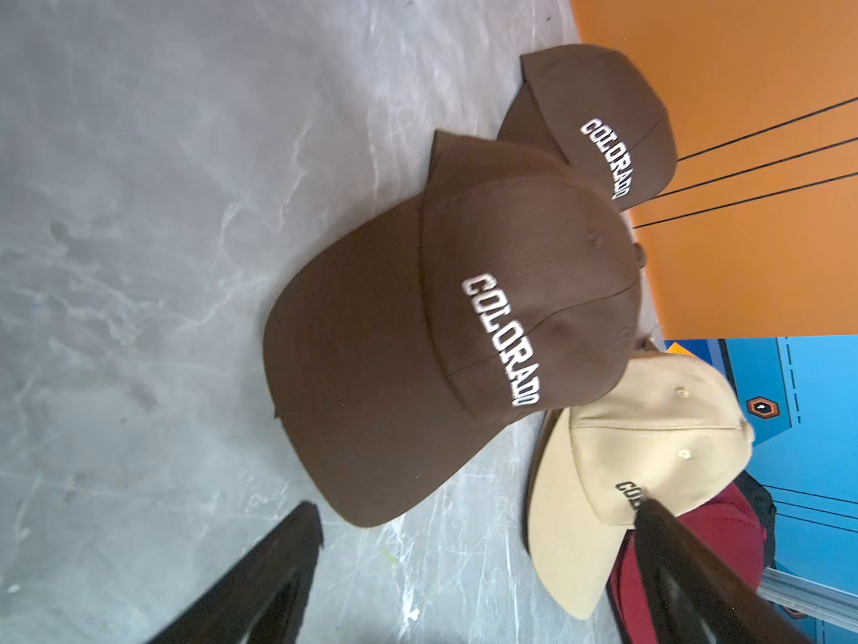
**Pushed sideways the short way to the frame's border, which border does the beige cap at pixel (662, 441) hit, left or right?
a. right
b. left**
a

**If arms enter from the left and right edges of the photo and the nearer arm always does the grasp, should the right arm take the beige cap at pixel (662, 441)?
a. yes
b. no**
a

